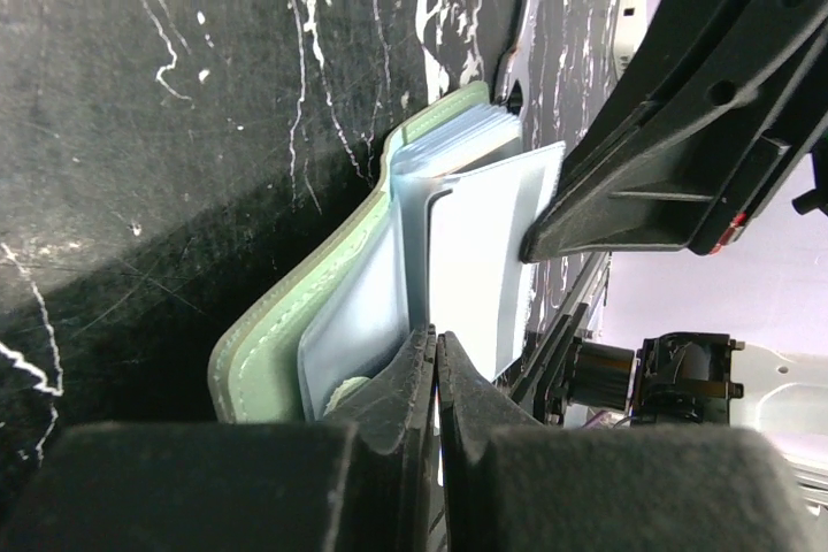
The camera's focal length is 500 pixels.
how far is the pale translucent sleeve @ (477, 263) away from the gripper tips 2.7 centimeters.
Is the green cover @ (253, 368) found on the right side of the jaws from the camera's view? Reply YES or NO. NO.
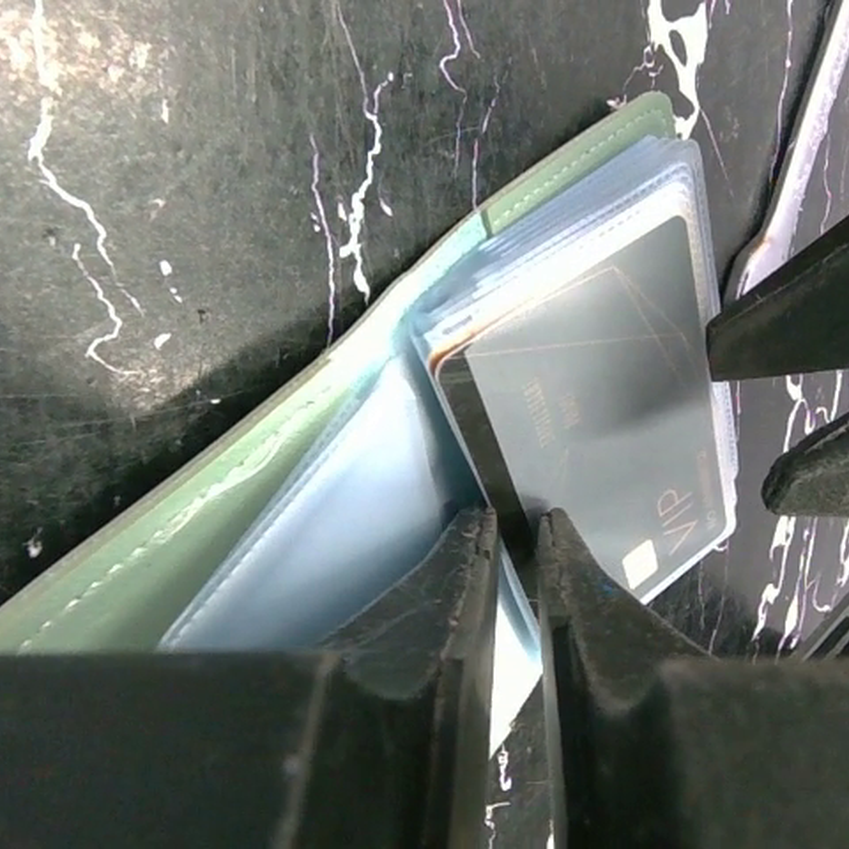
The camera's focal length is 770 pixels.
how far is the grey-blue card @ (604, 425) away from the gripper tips 2.6 centimeters.
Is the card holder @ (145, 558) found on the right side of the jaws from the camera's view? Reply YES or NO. NO.
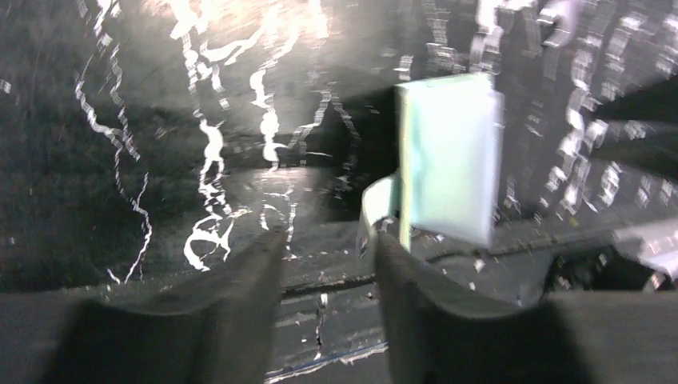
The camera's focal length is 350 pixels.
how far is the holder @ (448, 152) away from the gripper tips 12.2 centimeters.
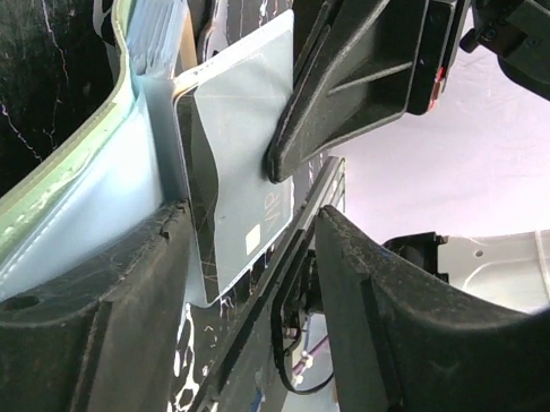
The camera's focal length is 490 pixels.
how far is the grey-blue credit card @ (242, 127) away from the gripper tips 2.6 centimeters.
